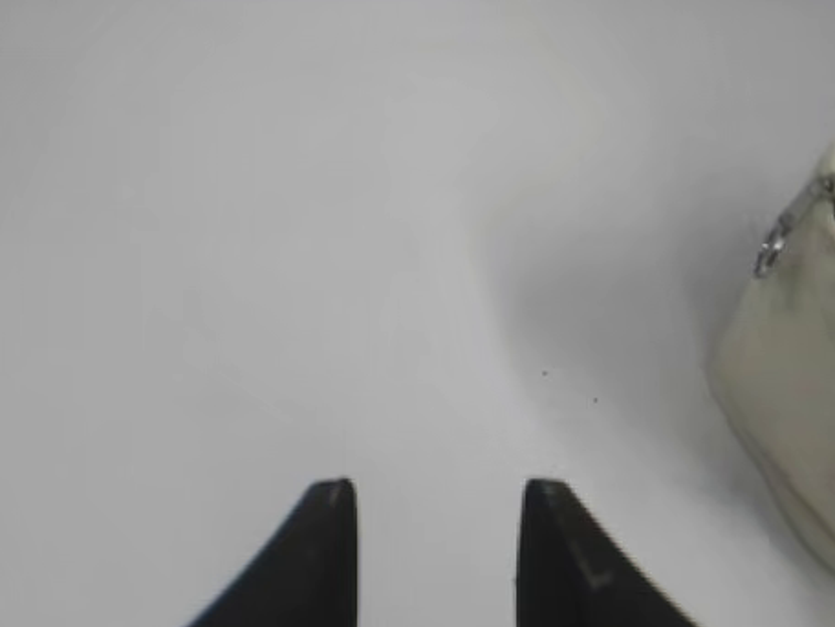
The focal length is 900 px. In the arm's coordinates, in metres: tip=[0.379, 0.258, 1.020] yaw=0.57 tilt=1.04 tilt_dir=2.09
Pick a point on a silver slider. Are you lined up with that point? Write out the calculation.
Silver slider: pixel (771, 246)
Going straight down, the gripper lands: below the image
Error right in the image ≈ 0.158 m
Error up in the image ≈ 0.206 m
Image right, in the arm's axes = (cos(yaw), sin(yaw)) = (cos(0.57), sin(0.57)) = (0.842, 0.540)
Image up, in the arm's axes = (-sin(yaw), cos(yaw)) = (-0.540, 0.842)
Move = error right × image right + error up × image up = 0.158 × (0.842, 0.540) + 0.206 × (-0.540, 0.842) = (0.022, 0.259) m
New position = tip + move = (0.379, 0.258) + (0.022, 0.259) = (0.401, 0.517) m
Length of the move = √(0.022² + 0.259²) = 0.260 m
Lined up (within 0.02 m)? 0.260 ≥ 0.02, so no
